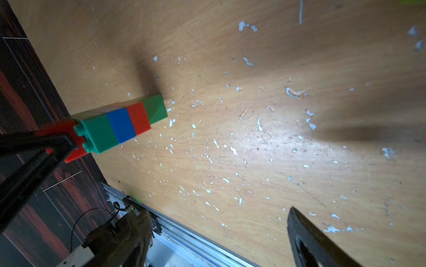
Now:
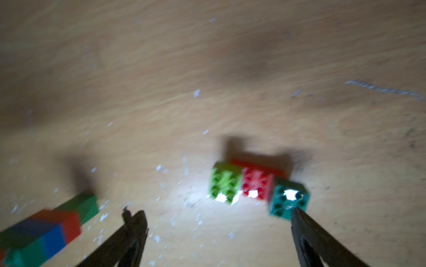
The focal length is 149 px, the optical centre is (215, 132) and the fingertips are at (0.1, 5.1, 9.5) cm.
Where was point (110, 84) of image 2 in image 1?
out of view
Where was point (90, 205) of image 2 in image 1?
[157, 103]
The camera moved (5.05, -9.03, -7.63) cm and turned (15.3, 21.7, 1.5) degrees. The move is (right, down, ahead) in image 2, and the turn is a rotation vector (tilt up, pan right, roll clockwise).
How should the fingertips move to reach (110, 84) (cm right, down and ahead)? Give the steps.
Match in image 1: out of view, so can't triangulate
Estimated depth ≈ 20.1 cm
Right of the camera ≈ -14.2 cm
Down from the camera ≈ -6.0 cm
From the fingertips = (right, down, depth) − fingertips = (-14.2, -6.0, 20.1) − (0.1, 5.1, 9.5) = (-14.3, -11.1, 10.6) cm
Between the fingers? no
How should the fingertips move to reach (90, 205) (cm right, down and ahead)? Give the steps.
Match in image 1: (157, 103)
Lens distortion: small, but non-square pixels can throw off triangulation
Estimated depth ≈ 23.3 cm
Right of the camera ≈ -19.6 cm
Down from the camera ≈ 10.6 cm
From the fingertips = (right, down, depth) − fingertips = (-19.6, 10.6, 23.3) − (0.1, 5.1, 9.5) = (-19.7, 5.5, 13.8) cm
Between the fingers? no
